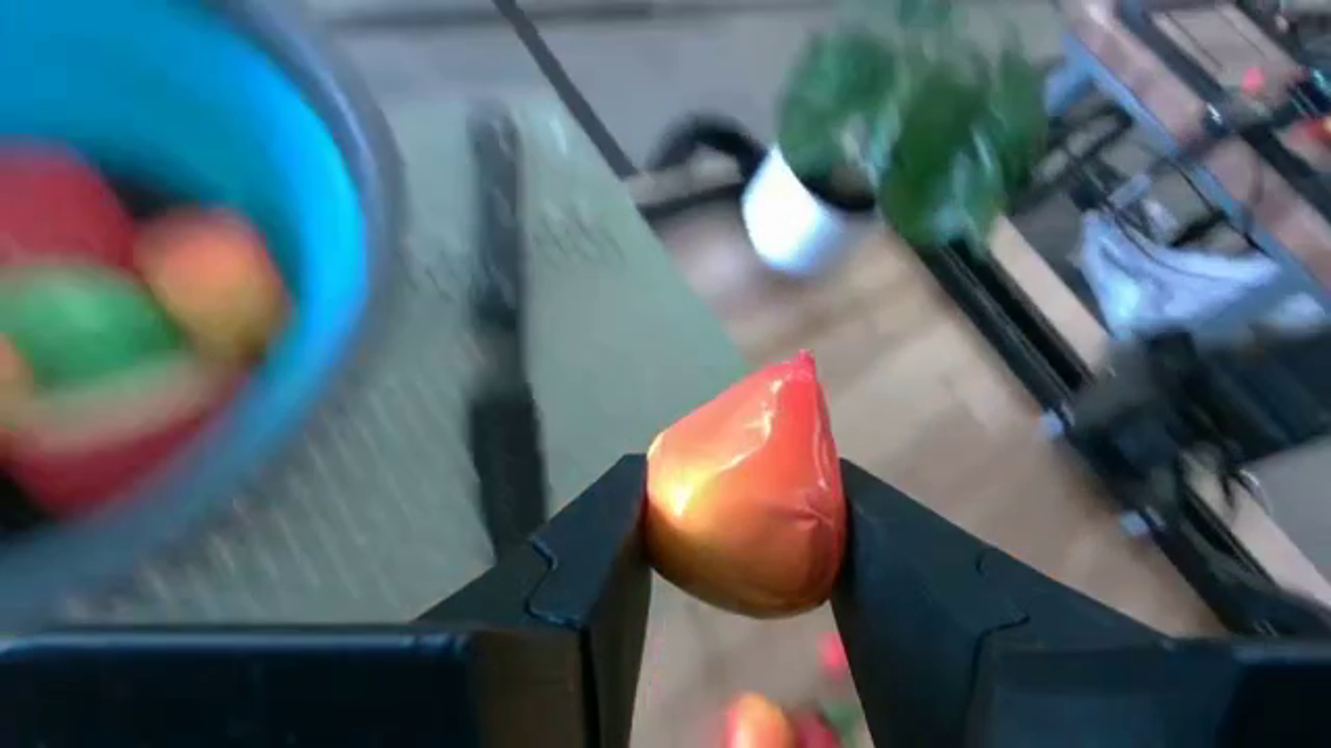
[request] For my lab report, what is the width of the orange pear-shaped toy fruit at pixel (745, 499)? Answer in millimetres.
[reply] I'd put it at 26 mm.
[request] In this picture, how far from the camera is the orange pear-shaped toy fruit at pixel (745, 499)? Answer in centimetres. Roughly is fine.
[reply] I'd say 8 cm.
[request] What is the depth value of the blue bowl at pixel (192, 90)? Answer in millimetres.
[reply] It's 195 mm away.
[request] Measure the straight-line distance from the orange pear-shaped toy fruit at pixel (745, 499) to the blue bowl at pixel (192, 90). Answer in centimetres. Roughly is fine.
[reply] approx 21 cm
